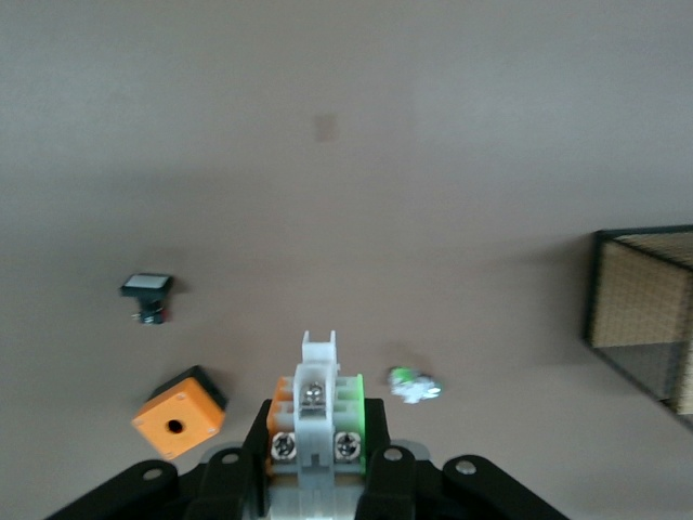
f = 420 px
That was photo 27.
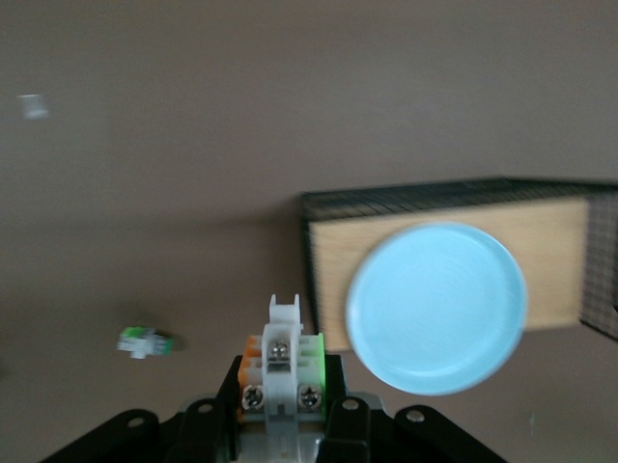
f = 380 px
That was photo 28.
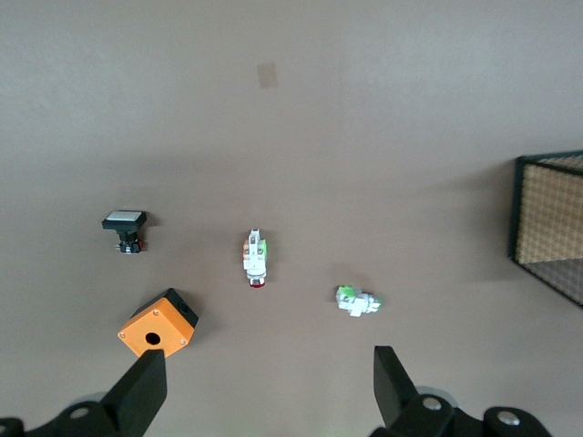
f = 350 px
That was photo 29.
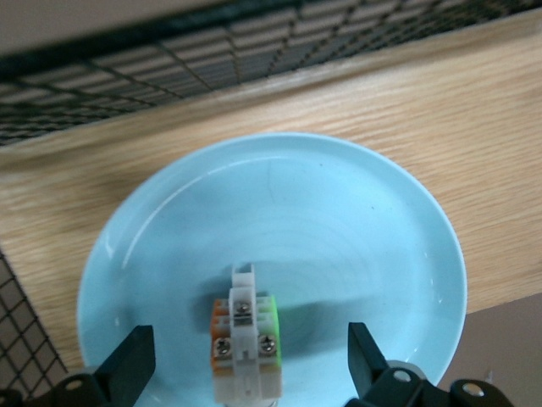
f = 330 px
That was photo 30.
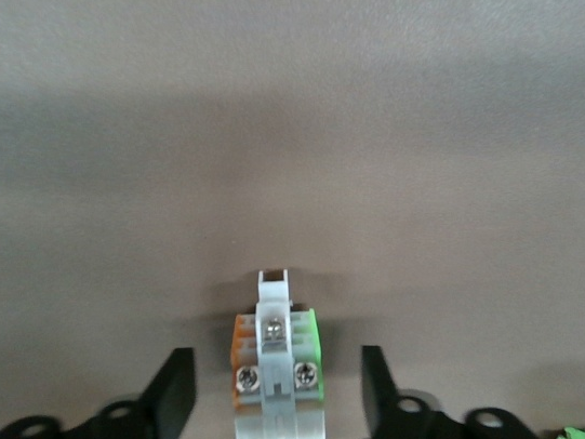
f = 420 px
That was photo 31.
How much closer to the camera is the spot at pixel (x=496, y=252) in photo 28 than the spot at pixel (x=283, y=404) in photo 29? 237 mm
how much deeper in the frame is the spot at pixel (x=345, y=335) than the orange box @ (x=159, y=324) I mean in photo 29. 84 mm
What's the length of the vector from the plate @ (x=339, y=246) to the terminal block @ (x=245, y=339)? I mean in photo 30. 66 mm
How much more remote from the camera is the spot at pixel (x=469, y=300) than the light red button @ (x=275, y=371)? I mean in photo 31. 33 mm
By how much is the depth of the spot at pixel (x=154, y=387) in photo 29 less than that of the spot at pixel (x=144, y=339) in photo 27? 398 mm
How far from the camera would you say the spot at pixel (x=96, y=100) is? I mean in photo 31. 131 mm
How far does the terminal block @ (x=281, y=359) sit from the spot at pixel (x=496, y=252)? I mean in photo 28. 327 mm
